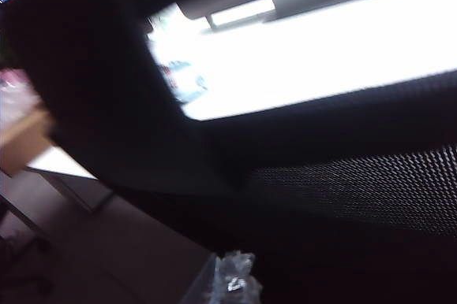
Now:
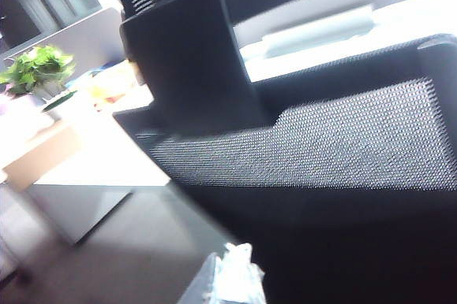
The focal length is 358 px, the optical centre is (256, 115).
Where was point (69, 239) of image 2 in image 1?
[86, 206]
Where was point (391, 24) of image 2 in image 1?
out of view
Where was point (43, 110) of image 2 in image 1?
hidden
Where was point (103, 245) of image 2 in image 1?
[118, 213]
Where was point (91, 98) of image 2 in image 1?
hidden
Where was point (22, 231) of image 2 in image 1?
[43, 197]
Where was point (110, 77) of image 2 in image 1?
hidden
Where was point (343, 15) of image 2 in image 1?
out of view
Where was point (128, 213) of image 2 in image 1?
hidden
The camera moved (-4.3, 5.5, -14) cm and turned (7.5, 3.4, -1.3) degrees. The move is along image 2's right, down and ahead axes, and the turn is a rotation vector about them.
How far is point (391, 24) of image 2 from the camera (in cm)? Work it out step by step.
In image 1: out of view, so can't triangulate
Estimated depth ≈ 99.7 cm
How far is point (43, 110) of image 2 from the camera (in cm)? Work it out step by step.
In image 1: hidden, so can't triangulate
Estimated depth ≈ 126.6 cm
